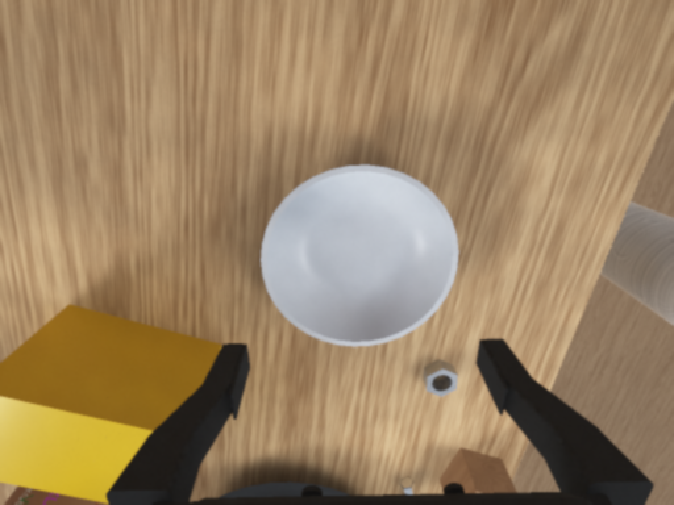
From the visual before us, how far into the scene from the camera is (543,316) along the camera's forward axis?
0.254 m

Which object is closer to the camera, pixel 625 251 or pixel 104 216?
pixel 104 216

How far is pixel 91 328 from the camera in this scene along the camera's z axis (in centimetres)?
23.2

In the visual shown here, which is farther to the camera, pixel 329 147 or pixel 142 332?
pixel 142 332

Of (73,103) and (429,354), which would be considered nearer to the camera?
(73,103)

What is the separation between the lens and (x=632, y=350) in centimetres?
137.5

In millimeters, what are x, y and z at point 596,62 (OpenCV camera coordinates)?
(127, -93, 199)

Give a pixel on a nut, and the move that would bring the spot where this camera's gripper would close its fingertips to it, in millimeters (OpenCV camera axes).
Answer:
[445,382], offset (60, 44, 101)

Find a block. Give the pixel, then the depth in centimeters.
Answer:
[91,399], 19.1 centimeters

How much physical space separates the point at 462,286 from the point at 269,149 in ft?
0.448

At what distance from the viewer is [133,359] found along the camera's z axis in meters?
0.222

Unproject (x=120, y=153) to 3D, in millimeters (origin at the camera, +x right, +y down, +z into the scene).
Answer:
(-112, -51, 211)

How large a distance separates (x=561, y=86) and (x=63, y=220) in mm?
270

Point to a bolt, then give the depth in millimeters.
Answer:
[407,485], 298 millimeters

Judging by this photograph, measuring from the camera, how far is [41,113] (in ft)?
0.667

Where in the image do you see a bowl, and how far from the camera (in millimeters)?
(360, 255), 232 millimeters

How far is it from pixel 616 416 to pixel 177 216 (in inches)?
70.19

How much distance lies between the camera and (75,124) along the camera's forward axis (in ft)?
0.674

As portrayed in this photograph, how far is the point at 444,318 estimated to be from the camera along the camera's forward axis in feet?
0.831

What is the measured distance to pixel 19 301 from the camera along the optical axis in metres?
0.243

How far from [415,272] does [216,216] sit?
0.115 metres
